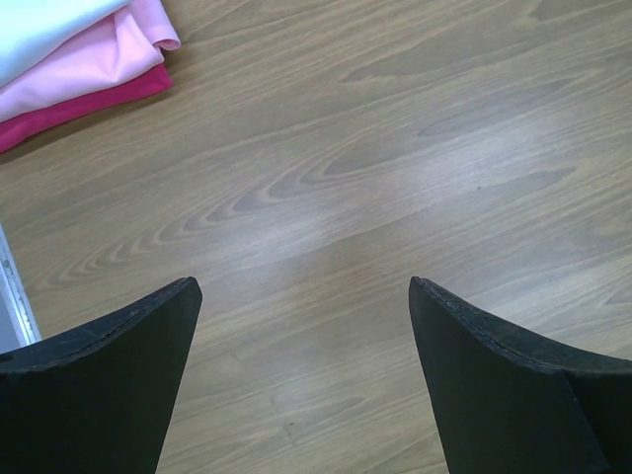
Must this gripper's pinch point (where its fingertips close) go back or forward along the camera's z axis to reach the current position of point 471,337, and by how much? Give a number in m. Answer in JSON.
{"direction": "back", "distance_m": 0.060}

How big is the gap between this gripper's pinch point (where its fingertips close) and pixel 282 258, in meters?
0.218

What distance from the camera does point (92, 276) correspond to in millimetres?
369

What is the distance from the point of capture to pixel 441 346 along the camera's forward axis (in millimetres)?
112

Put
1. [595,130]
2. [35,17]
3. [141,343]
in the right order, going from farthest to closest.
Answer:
[595,130], [35,17], [141,343]

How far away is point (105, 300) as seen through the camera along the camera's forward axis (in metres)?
0.368

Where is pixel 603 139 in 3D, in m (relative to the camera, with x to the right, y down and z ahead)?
(0.269, -0.097, 0.361)

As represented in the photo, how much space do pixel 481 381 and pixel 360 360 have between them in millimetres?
290

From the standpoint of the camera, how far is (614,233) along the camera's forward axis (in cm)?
36.0

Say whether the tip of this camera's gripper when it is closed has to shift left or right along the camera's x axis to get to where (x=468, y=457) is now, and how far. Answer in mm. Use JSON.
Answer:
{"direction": "right", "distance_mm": 43}

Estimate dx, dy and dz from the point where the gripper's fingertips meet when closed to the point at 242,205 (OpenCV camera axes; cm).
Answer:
(-6.6, -5.1, 21.7)

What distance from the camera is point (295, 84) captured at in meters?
0.366

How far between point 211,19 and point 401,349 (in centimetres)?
36.3

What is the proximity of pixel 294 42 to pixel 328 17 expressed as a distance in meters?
0.040

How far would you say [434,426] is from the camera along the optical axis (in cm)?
36.3

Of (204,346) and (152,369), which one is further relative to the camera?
(204,346)

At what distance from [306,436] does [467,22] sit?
1.386 ft

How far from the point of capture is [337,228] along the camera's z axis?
365mm

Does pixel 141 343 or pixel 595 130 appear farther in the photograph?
pixel 595 130

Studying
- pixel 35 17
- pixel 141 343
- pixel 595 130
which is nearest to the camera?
pixel 141 343

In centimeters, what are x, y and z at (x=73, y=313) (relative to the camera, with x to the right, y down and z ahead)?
(-23.6, 6.8, 36.9)

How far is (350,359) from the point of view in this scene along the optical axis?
1.195ft

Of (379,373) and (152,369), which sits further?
(379,373)

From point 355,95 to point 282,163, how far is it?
0.308ft

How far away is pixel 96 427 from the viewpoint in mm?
81

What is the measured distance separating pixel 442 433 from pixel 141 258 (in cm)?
33.0

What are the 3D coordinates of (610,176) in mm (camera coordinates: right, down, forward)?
(276, -63, 361)
